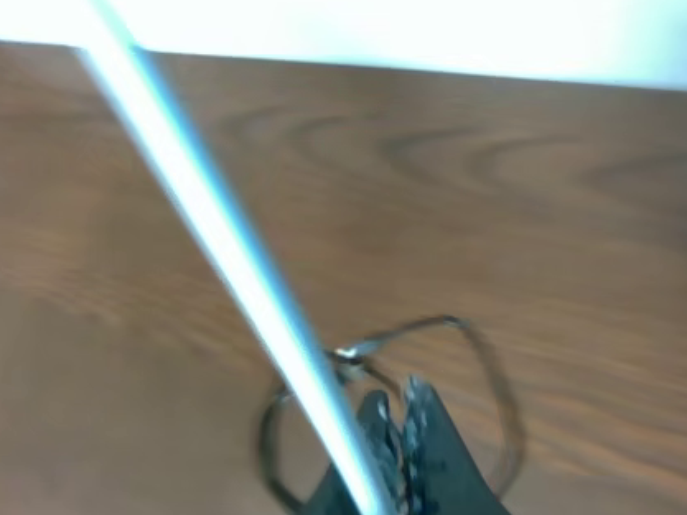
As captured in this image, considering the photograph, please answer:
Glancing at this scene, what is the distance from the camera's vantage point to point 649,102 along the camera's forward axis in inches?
18.28

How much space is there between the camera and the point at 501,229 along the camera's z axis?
466 millimetres

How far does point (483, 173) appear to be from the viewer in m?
0.492

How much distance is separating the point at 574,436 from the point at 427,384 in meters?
0.116

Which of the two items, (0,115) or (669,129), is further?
(0,115)

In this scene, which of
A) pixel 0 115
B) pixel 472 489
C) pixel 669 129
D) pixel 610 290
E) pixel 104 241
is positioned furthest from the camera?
pixel 0 115

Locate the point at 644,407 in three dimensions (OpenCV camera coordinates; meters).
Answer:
(0.223, 0.111, 0.380)

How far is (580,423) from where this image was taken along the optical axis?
39.0cm

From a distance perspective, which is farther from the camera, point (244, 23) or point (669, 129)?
point (244, 23)

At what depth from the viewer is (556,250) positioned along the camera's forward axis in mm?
443

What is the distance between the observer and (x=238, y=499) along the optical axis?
1.490 ft

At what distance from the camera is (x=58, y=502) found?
1.661 ft

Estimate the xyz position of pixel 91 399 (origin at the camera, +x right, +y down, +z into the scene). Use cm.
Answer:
(-24.1, 13.6, 53.6)

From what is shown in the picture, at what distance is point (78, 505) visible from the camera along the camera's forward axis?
499 mm

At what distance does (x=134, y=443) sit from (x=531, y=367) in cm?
35.9

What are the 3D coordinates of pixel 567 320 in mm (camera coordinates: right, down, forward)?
(181, 51, 420)

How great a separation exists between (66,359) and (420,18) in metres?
0.489

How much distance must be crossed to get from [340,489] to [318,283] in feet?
1.449

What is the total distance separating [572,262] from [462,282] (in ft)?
0.308

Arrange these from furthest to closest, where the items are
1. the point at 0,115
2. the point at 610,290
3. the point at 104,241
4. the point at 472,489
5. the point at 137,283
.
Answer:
1. the point at 0,115
2. the point at 104,241
3. the point at 137,283
4. the point at 610,290
5. the point at 472,489

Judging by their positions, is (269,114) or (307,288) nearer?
(307,288)

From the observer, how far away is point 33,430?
54.4 centimetres

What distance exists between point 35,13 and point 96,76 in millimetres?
134
